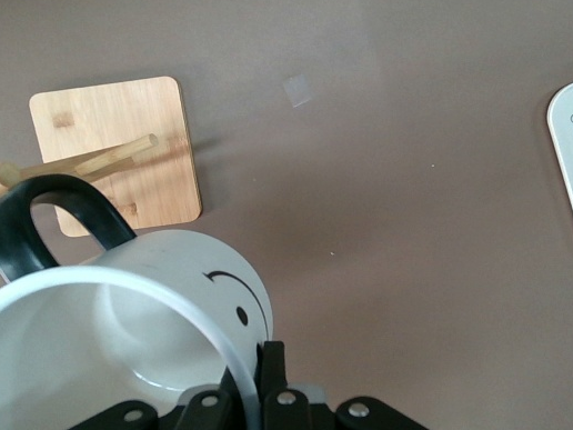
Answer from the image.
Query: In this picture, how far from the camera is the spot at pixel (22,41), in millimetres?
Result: 443 mm
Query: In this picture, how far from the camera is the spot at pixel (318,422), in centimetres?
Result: 11.5 cm
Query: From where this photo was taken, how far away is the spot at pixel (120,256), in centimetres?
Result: 13.5 cm
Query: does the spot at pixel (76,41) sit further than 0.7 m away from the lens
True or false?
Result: false
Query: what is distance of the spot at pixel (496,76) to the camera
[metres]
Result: 0.463 m
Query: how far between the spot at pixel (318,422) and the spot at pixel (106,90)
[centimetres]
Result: 43.2 cm
